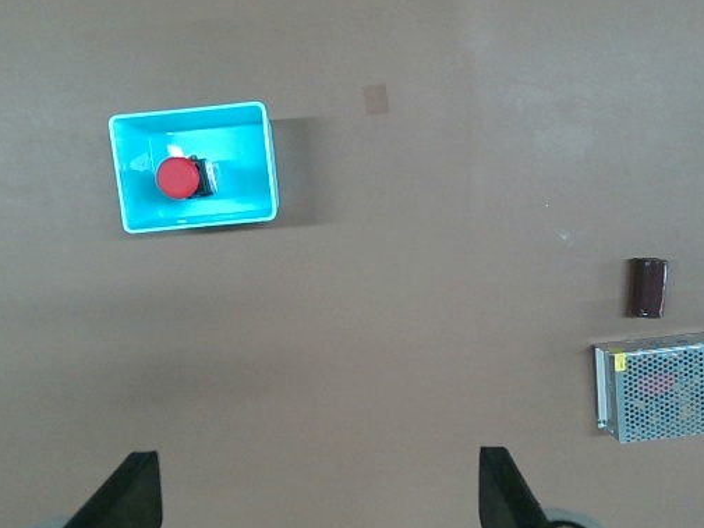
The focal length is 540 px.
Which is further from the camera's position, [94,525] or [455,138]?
[455,138]

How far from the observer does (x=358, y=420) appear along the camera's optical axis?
59.7 centimetres

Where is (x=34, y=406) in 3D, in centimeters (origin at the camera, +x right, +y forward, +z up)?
(-35.2, 59.8, -15.7)

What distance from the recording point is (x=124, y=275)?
579 mm

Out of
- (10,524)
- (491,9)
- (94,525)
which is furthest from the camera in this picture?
(10,524)

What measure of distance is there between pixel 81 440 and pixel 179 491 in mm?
122

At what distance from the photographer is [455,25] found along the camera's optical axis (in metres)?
0.542

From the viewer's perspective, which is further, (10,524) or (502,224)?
(10,524)

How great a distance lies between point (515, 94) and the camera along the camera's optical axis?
1.806ft

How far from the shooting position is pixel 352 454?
603 mm

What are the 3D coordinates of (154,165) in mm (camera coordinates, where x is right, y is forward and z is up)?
(-206, 562, 103)

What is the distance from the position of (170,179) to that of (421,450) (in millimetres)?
390

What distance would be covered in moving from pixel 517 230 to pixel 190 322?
364mm

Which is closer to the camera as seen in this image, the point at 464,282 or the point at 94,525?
the point at 94,525

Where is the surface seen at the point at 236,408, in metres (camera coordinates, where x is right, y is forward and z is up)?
(-0.127, 0.597, -0.159)

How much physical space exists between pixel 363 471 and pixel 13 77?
22.04 inches

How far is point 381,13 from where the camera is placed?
1.775 ft

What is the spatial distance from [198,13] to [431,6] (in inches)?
9.28

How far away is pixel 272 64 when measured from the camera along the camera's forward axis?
1.801ft

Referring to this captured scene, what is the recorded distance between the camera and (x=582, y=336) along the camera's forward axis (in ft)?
1.913

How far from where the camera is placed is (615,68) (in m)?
0.546

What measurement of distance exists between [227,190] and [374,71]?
0.638 ft

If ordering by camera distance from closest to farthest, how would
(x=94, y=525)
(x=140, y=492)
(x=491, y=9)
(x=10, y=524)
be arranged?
(x=94, y=525) < (x=140, y=492) < (x=491, y=9) < (x=10, y=524)
